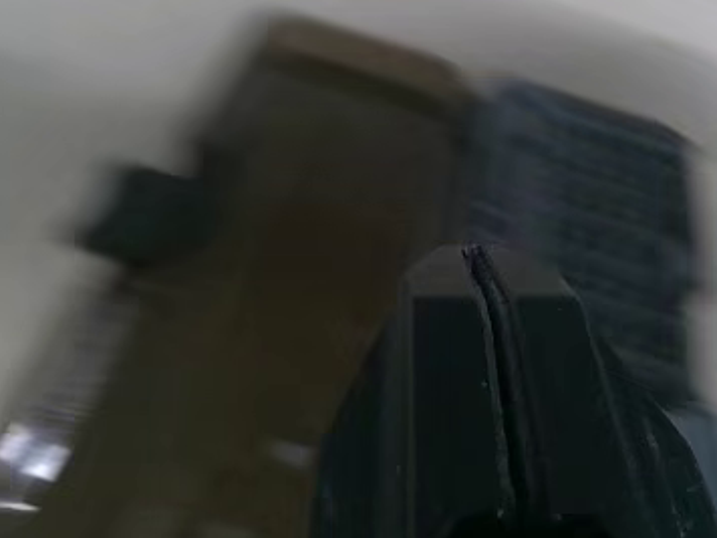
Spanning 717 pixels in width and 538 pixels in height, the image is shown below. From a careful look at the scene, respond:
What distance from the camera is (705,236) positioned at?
27.1 cm

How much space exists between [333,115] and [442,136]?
3.8cm

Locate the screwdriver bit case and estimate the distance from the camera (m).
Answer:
(589, 230), 0.244 m

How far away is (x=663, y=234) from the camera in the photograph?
25.0 cm

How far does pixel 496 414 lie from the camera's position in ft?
0.21

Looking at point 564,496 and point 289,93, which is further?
point 289,93

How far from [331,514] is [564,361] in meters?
0.02

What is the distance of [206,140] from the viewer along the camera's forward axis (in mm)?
237

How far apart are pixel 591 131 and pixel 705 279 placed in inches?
2.51

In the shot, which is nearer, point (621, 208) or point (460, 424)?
point (460, 424)

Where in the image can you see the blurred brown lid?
[238,367]

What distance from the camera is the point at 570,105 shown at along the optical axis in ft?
0.93

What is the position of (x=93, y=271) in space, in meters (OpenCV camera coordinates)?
(-0.066, 0.000, 0.203)

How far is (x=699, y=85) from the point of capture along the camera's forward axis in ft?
1.10

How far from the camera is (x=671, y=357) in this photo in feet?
0.72

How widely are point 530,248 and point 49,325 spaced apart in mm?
133

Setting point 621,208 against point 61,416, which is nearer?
point 61,416

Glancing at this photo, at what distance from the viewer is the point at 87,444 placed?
17.5 centimetres

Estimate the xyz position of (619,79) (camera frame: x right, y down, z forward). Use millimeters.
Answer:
(108, -79, 322)
